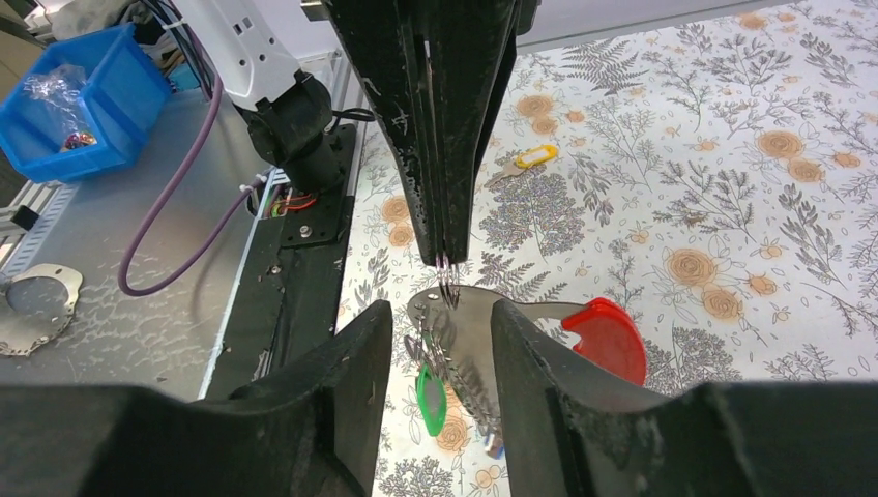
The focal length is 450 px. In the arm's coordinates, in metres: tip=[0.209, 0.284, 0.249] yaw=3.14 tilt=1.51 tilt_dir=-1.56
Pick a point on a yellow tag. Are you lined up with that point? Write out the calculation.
Yellow tag: at (544, 152)
Where the gripper would land if it went straight down: (509, 463)
Offset right in the image: about 0.069 m
Offset up in the image: about 0.325 m
Image right, in the arm's axes = (cos(yaw), sin(yaw)) = (cos(3.14), sin(3.14)) = (-1.000, 0.002)
Image up, in the arm's axes = (-sin(yaw), cos(yaw)) = (-0.002, -1.000)
Move = offset right * image right + offset up * image up = 0.069 * (-1.000, 0.002) + 0.325 * (-0.002, -1.000) = (-0.070, -0.325) m
New position = tip + move = (0.209, 0.284) + (-0.070, -0.325) = (0.139, -0.041) m
Distance to move = sqrt((-0.070)^2 + (-0.325)^2) = 0.332 m
Lined up (within 0.02 m)? 0.332 >= 0.02, so no
